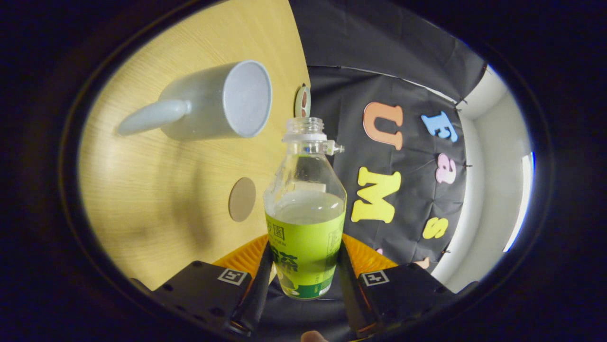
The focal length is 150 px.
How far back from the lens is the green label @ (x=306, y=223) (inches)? about 4 inches
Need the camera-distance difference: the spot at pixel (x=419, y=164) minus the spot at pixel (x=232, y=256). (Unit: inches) about 28 inches
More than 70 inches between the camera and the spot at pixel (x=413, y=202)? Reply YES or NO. NO
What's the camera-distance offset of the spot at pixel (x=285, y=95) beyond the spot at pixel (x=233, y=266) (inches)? about 17 inches
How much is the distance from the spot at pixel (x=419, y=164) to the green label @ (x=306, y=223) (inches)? about 40 inches
